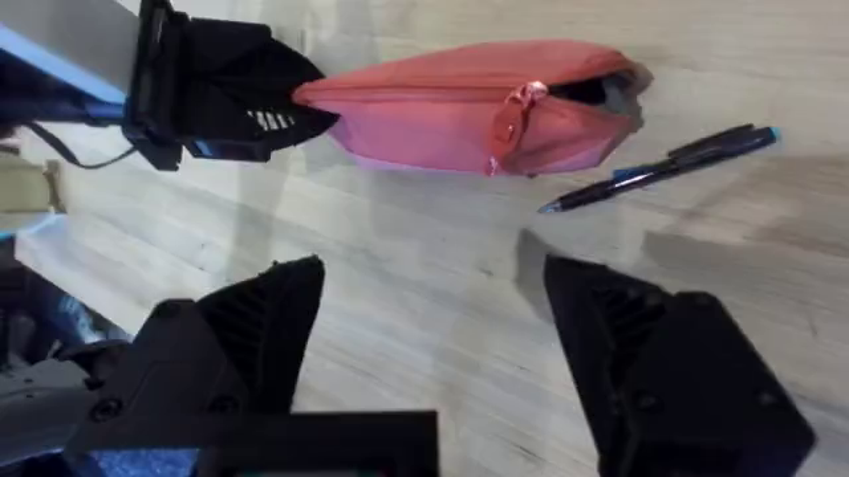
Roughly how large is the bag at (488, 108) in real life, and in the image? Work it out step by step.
Actual size ≈ 18.6 cm
Edges: (340, 114), (627, 104)
Size in the image = sqrt((627 - 340)^2 + (114 - 104)^2) = 287 px
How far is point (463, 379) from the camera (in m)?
0.40
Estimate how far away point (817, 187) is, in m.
0.27
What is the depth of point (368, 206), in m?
0.43
